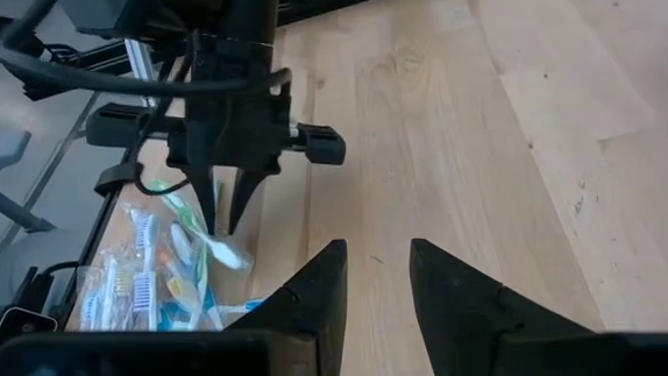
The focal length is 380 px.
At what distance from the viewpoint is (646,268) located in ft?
0.735

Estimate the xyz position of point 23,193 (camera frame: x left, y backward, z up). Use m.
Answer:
(1.424, -1.733, -0.027)

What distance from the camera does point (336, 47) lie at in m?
0.465

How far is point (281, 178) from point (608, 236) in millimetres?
264

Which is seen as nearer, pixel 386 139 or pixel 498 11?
pixel 386 139

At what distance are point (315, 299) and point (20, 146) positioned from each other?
2.848 ft

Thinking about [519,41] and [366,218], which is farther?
[519,41]

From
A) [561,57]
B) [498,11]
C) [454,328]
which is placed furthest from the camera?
[498,11]

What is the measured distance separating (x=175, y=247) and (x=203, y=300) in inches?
2.84

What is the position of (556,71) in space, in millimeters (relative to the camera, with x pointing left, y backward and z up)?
(-202, -336, 106)

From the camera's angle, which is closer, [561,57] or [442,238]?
[442,238]

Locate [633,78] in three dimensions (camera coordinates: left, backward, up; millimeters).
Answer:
(-250, -306, 91)

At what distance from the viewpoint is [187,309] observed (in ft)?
0.941

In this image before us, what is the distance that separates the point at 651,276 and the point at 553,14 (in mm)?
285

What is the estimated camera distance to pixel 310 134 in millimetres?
292

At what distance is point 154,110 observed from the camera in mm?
271

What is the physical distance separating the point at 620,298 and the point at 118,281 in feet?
1.176

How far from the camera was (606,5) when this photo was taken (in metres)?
0.365

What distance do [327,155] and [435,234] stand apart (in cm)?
10.2

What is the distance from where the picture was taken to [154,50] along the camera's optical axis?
0.549 metres

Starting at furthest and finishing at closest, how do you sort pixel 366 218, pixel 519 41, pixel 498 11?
pixel 498 11, pixel 519 41, pixel 366 218

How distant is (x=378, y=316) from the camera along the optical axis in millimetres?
258

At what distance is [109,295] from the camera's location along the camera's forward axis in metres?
0.304
